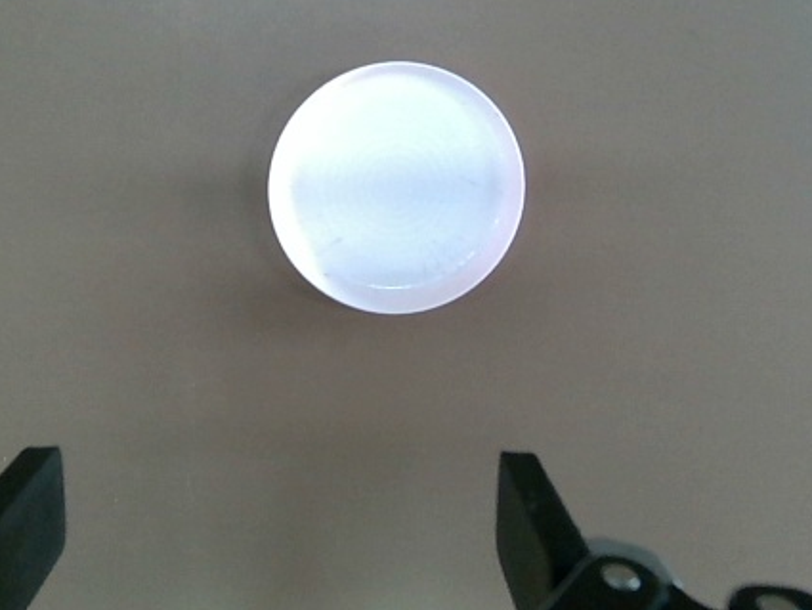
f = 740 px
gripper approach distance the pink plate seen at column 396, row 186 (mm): 389
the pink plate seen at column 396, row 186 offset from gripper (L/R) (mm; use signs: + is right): 58
